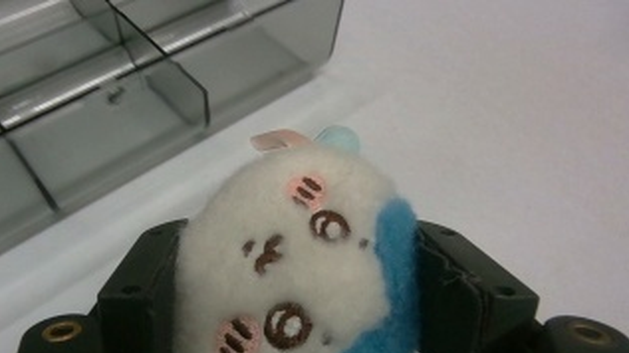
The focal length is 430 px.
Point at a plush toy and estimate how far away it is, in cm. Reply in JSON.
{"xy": [298, 320], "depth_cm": 7.0}
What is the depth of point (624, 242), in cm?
14.4
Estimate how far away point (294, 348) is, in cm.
7.0
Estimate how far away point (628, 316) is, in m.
0.131
